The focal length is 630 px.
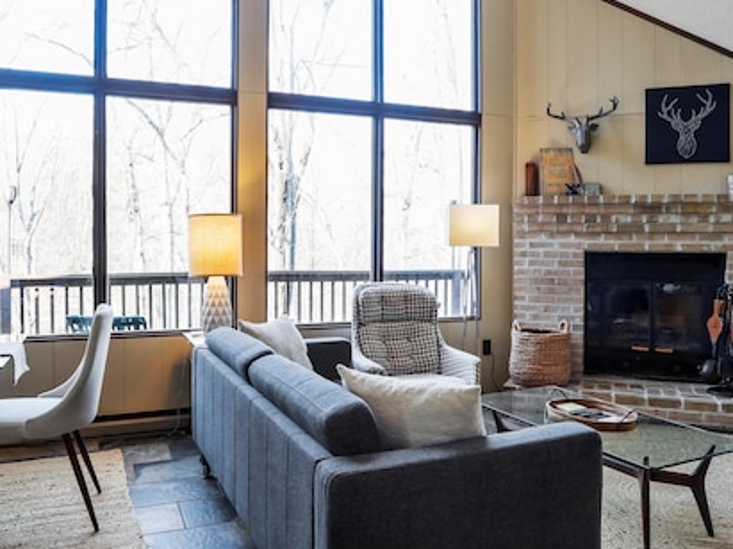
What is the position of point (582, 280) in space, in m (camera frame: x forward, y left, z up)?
(4.98, -1.71, -0.04)

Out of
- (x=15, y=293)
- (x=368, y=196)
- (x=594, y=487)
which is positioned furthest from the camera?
(x=368, y=196)

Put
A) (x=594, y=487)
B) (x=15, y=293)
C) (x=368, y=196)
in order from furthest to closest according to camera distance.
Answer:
(x=368, y=196) → (x=15, y=293) → (x=594, y=487)

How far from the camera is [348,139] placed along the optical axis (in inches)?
190

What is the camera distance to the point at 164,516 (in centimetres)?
300

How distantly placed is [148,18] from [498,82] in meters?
2.79

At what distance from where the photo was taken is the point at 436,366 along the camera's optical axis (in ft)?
14.3

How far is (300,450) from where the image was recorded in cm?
194

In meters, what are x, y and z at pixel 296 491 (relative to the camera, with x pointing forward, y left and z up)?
(1.95, 0.21, -0.65)

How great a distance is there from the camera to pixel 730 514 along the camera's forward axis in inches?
120

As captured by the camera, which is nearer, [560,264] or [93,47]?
[93,47]

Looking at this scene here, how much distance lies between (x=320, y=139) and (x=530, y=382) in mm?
2426

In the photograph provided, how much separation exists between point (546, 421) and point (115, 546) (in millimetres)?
2018

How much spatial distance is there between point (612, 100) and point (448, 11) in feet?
5.01

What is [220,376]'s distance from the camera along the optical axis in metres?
2.93

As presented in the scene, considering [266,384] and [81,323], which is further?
[81,323]

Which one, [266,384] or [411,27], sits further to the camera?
[411,27]

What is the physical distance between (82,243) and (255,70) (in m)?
1.69

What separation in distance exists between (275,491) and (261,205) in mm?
2690

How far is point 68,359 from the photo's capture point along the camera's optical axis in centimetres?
407

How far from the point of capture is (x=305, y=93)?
4.62m

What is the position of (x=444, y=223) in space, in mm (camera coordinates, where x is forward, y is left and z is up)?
(5206, -655, 433)

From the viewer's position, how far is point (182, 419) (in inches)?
171
